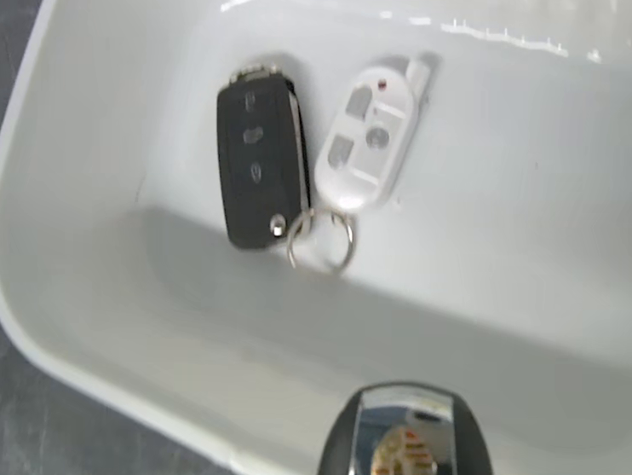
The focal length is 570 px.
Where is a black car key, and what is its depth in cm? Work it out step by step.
Position in the image: (257, 105)
Edges: (254, 67), (270, 245)
Size in pixels = √((270 - 254)² + (245 - 67)²) = 179 px
True size ≈ 6.7 cm
Depth = focal length · true size / size in pixels = 570 · 6.7 / 179 = 21.3 cm
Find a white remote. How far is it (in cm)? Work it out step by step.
Position in the image: (376, 116)
Edges: (333, 117), (408, 145)
Size in pixels = √((408 - 333)² + (145 - 117)²) = 80 px
True size ≈ 3.1 cm
Depth = focal length · true size / size in pixels = 570 · 3.1 / 80 = 22.1 cm
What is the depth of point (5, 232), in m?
0.196
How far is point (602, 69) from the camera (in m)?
0.206
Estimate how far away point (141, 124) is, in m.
0.246
